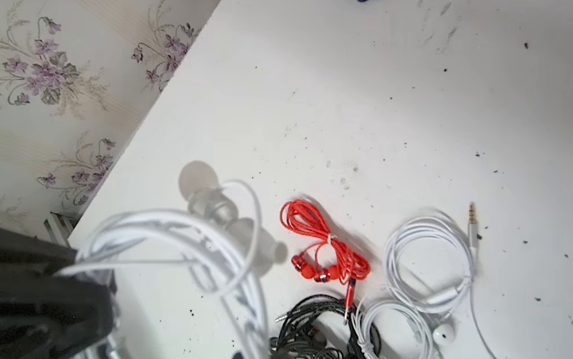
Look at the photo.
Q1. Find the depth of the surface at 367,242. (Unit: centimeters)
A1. 34.1 cm

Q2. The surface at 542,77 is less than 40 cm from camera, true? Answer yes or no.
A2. yes

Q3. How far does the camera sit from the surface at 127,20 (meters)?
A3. 0.496 m

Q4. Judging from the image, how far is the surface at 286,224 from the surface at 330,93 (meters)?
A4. 0.130 m

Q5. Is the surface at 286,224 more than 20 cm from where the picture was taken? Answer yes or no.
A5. yes

